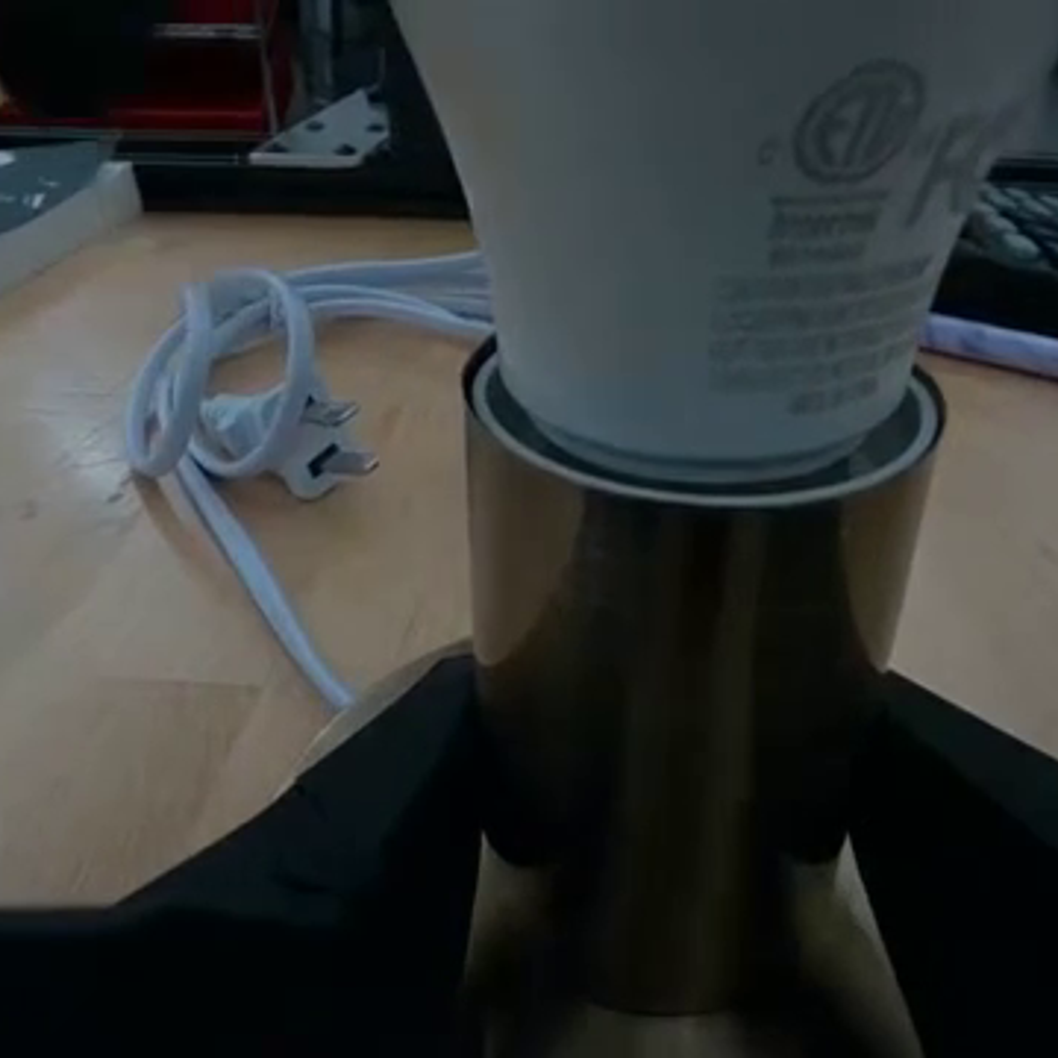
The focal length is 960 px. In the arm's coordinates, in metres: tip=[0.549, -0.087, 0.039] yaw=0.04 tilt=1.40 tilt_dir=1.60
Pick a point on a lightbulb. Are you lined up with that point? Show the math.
Lightbulb: pixel (727, 151)
Where the gripper would land if lowered straight down: (639, 896)
Gap right in the image ≈ -0.004 m
Gap up in the image ≈ -0.029 m (as if seen from straight overhead; perspective puts the point's pixel above the landing spot)
Image right, in the arm's axes = (cos(yaw), sin(yaw)) = (cos(0.04), sin(0.04)) = (0.999, 0.040)
Image up, in the arm's axes = (-sin(yaw), cos(yaw)) = (-0.040, 0.999)
Move = gap right × image right + gap up × image up = -0.004 × (0.999, 0.040) + (-0.029) × (-0.040, 0.999) = (-0.003, -0.029) m
New position = tip + move = (0.549, -0.087) + (-0.003, -0.029) = (0.546, -0.116) m
Length of the move = √((-0.003)² + (-0.029)²) = 0.029 m
Lined up (within 0.02 m)? 0.029 ≥ 0.02, so no
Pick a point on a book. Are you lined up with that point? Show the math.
Book: pixel (27, 201)
Where the gripper would land if lowered straight down: (639, 896)
Gap right in the image ≈ -0.209 m
Gap up in the image ≈ 0.273 m
Image right, in the arm's axes = (cos(yaw), sin(yaw)) = (cos(0.04), sin(0.04)) = (0.999, 0.040)
Image up, in the arm's axes = (-sin(yaw), cos(yaw)) = (-0.040, 0.999)
Move = gap right × image right + gap up × image up = -0.209 × (0.999, 0.040) + 0.273 × (-0.040, 0.999) = (-0.220, 0.264) m
New position = tip + move = (0.549, -0.087) + (-0.220, 0.264) = (0.329, 0.177) m
Length of the move = √((-0.220)² + 0.264²) = 0.344 m
Lined up (within 0.02 m)? 0.344 ≥ 0.02, so no
